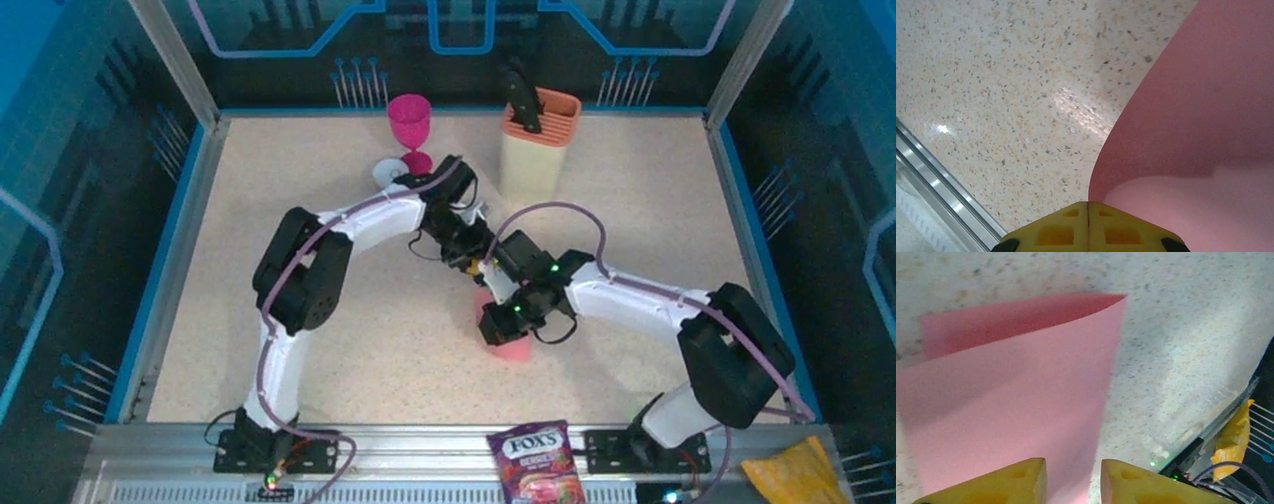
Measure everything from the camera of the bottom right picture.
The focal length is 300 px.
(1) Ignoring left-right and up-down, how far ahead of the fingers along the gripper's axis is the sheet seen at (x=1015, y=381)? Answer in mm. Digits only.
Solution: 50
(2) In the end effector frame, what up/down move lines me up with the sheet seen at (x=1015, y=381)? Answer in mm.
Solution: up by 4
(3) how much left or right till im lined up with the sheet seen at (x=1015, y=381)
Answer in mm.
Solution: left by 26
